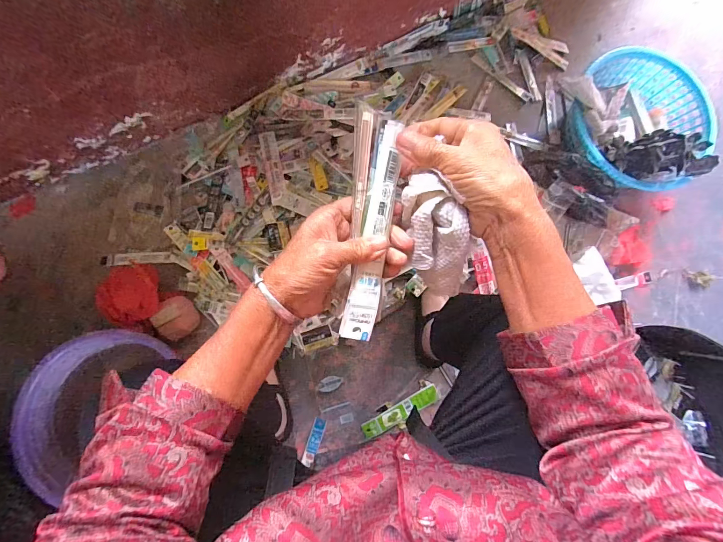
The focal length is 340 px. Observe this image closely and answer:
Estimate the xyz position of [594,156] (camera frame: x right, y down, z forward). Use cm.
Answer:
(50.1, -24.5, 73.6)

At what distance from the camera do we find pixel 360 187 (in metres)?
0.276

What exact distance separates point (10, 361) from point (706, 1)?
2457 millimetres

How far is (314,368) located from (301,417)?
0.343 ft

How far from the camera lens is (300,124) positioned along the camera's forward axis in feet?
2.497

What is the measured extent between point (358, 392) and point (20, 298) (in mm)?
744

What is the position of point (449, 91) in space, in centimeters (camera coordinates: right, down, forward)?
(21.5, -44.1, 84.0)

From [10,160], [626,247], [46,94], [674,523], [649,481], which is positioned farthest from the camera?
[626,247]

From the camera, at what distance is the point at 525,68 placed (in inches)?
34.17

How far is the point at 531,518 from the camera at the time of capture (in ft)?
0.637

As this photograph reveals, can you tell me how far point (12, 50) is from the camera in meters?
0.495

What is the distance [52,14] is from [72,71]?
0.298 feet

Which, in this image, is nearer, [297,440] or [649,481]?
[649,481]

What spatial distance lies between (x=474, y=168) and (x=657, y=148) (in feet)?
2.271

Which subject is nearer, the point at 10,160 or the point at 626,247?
the point at 10,160

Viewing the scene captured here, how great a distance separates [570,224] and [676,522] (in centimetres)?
67.8

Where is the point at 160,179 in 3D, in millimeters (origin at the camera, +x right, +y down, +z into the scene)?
(-444, -203, 756)

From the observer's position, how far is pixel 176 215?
0.741 m

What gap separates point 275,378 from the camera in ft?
2.188

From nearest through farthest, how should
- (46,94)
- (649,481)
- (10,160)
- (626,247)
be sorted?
(649,481)
(46,94)
(10,160)
(626,247)

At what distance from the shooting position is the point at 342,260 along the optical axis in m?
0.264

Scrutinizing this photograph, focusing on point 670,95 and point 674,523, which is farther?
point 670,95

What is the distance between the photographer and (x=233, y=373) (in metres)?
0.261
